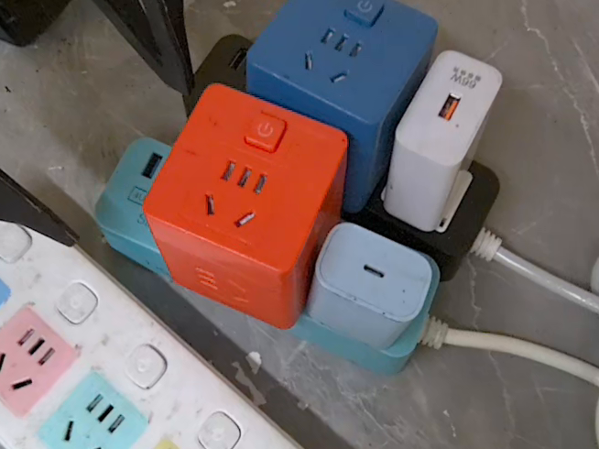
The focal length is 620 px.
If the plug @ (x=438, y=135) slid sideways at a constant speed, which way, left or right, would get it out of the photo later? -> left
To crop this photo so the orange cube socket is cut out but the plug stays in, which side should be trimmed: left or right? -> left
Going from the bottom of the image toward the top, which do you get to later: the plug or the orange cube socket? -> the plug
